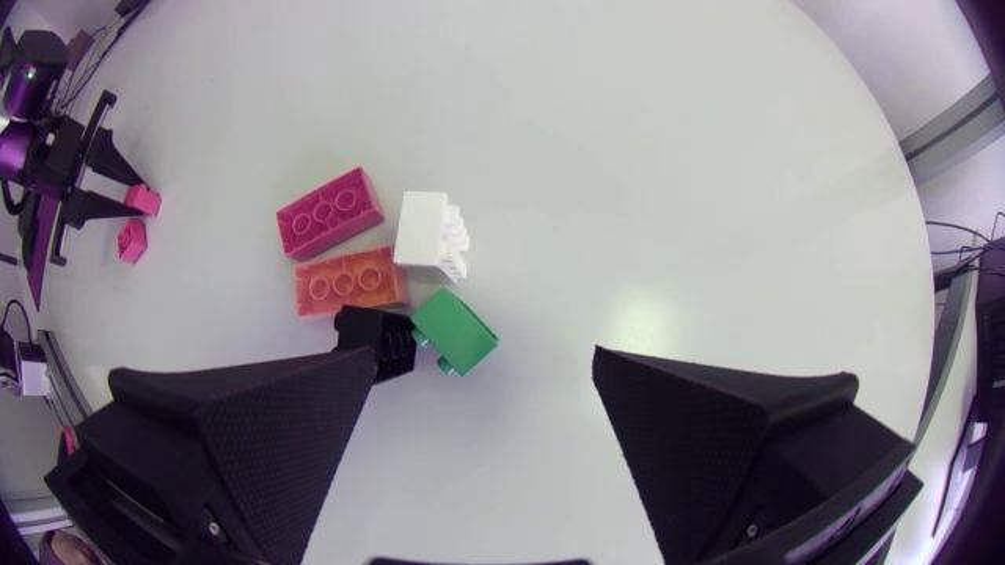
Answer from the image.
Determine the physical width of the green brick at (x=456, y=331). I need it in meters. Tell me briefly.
The green brick at (x=456, y=331) is approximately 0.021 m in width.
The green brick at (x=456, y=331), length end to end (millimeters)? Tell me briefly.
The span of the green brick at (x=456, y=331) along its longest direction is 31 mm.
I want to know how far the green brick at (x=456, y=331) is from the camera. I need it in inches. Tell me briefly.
In this image, the depth of the green brick at (x=456, y=331) is roughly 5.3 in.
